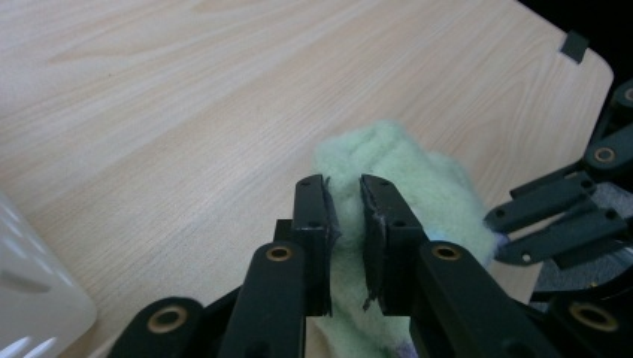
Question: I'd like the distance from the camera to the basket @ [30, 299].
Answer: I'd estimate 6.9 cm.

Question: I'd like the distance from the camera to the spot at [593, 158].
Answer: I'd estimate 11.0 cm.

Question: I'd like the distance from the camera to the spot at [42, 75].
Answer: I'd estimate 15.8 cm.

